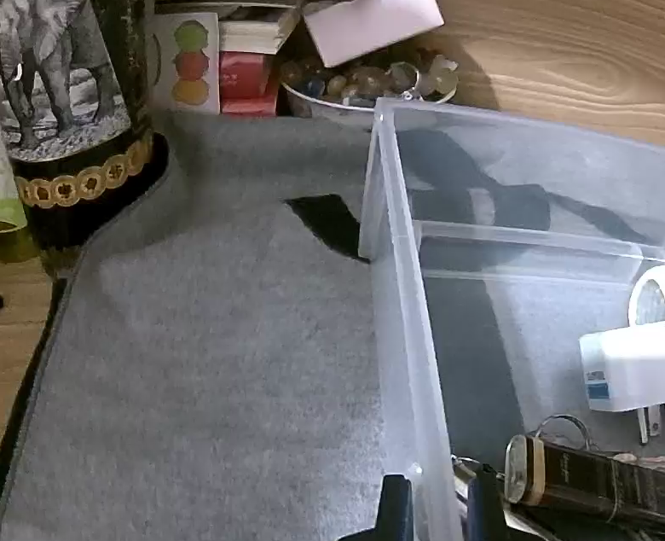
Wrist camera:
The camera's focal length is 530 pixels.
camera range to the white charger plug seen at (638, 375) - 15.2 centimetres
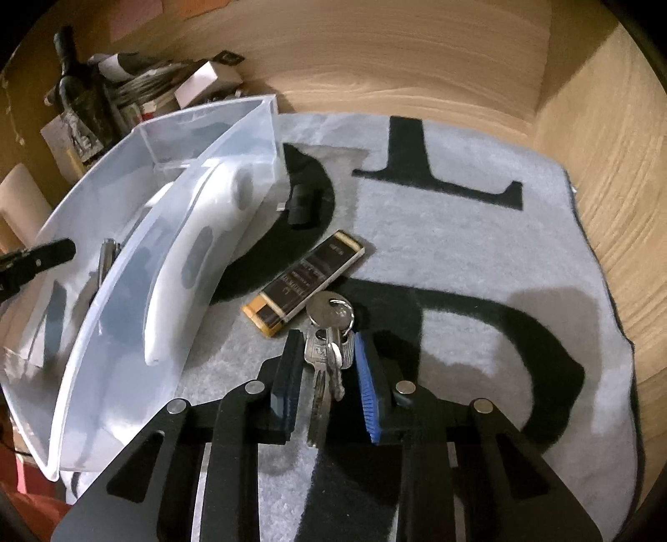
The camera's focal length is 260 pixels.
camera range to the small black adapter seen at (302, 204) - 18.8 centimetres
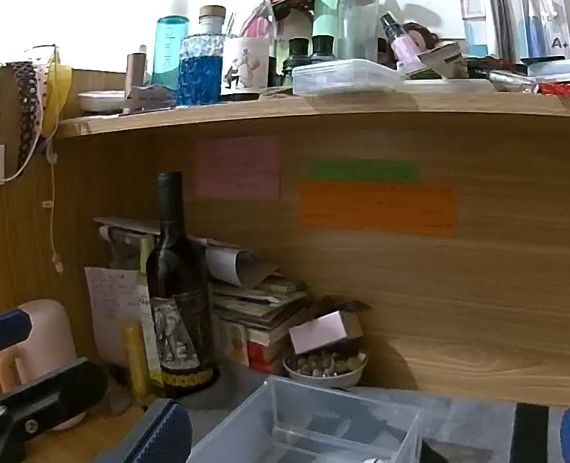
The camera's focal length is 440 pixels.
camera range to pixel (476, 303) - 49.7 centimetres
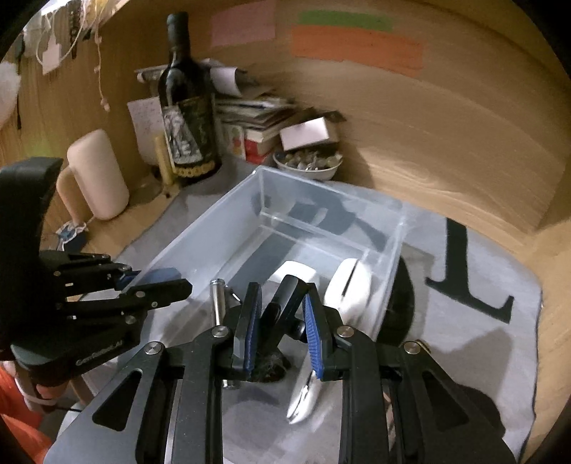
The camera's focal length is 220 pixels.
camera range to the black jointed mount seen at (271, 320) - 11.2 centimetres
